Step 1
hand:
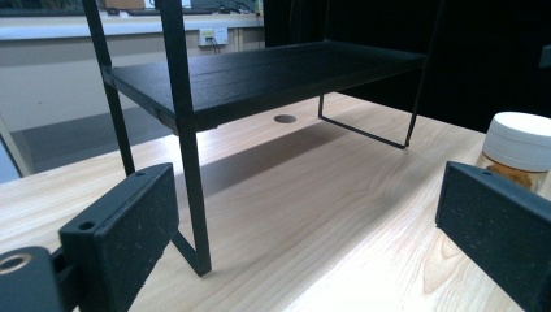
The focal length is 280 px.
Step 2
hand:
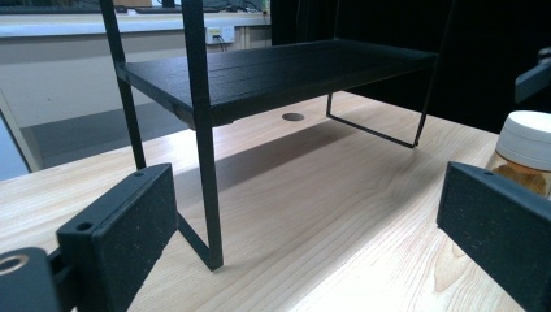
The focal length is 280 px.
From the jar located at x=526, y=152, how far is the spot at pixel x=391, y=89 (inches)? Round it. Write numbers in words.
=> forty-one inches
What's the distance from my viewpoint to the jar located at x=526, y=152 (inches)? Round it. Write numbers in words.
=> ten inches
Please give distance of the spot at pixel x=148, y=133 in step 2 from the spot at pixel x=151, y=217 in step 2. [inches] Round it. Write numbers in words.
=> seventy-four inches
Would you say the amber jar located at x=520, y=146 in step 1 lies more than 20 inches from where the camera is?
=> no
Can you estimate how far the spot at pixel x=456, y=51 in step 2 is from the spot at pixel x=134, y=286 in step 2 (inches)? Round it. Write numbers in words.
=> fifty-six inches
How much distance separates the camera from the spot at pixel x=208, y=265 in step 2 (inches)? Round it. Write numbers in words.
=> ten inches
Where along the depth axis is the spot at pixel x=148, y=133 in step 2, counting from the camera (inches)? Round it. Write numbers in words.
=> seventy-one inches
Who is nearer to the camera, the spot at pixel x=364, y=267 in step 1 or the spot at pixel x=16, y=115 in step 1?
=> the spot at pixel x=364, y=267 in step 1
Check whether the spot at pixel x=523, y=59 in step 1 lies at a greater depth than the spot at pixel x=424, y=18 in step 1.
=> no
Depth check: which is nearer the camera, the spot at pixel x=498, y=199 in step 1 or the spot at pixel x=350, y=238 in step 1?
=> the spot at pixel x=498, y=199 in step 1
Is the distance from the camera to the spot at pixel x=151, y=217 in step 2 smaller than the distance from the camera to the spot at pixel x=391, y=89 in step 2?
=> yes
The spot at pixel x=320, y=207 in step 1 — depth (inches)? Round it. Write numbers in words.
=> fourteen inches
